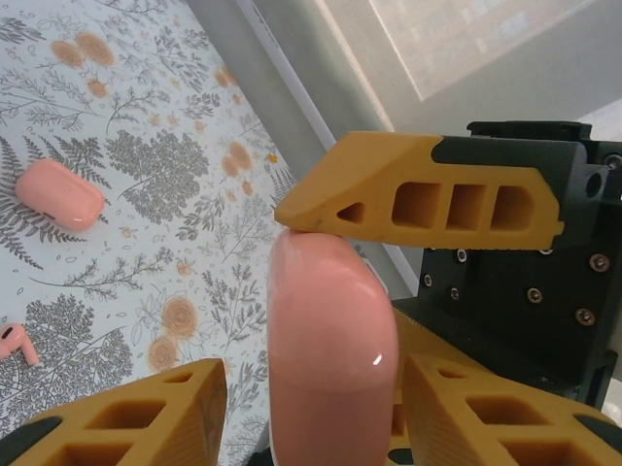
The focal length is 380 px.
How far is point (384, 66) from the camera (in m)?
0.68
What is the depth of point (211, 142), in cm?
52.0
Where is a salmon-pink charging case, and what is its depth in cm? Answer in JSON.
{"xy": [49, 186], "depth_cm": 28.7}
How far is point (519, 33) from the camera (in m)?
0.62
